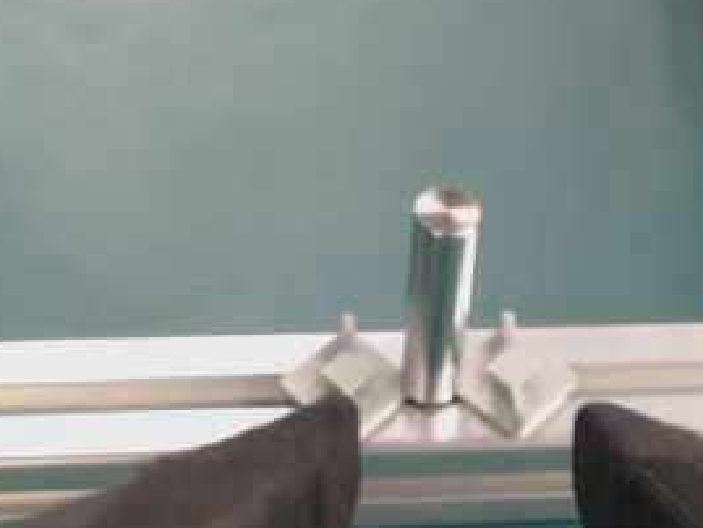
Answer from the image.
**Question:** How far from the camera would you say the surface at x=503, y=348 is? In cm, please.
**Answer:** The depth is 34.1 cm.

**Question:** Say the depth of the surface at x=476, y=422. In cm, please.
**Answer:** The camera is 33.3 cm from the surface at x=476, y=422.

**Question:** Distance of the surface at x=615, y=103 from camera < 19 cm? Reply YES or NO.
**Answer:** NO

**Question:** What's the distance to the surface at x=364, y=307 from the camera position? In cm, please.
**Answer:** Roughly 38.3 cm.

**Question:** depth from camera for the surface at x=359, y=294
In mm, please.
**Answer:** The surface at x=359, y=294 sits about 386 mm away.

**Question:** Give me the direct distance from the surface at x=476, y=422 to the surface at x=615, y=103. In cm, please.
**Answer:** About 12.7 cm.

